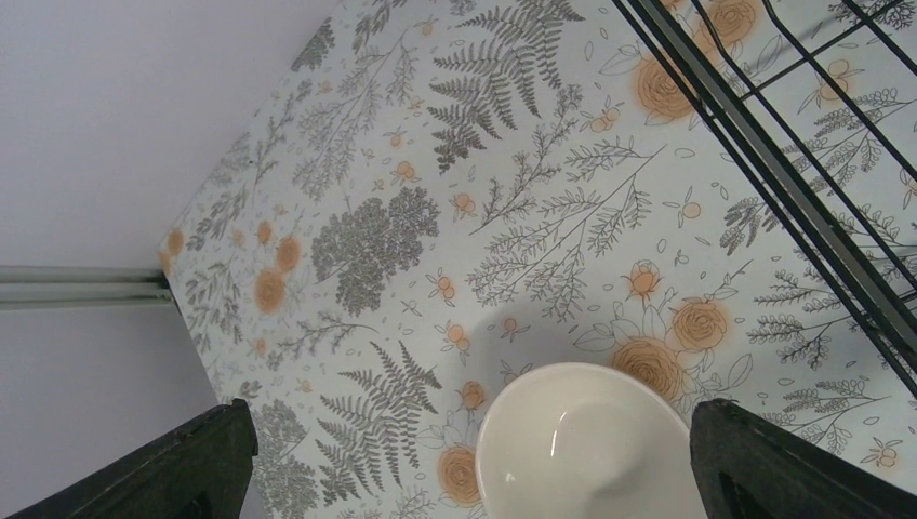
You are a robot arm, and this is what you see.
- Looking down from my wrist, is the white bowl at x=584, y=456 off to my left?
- No.
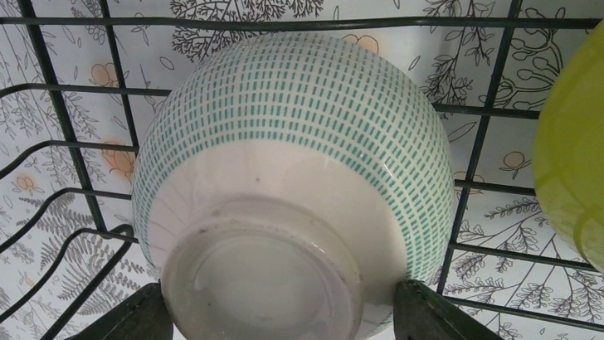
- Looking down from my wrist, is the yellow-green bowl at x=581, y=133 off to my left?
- No.
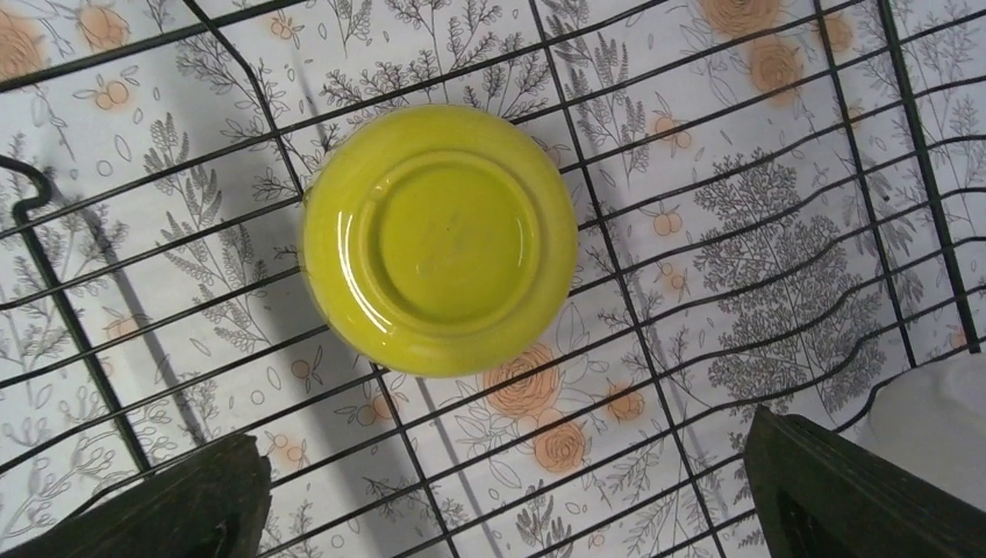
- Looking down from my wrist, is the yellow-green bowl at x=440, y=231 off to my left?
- Yes.
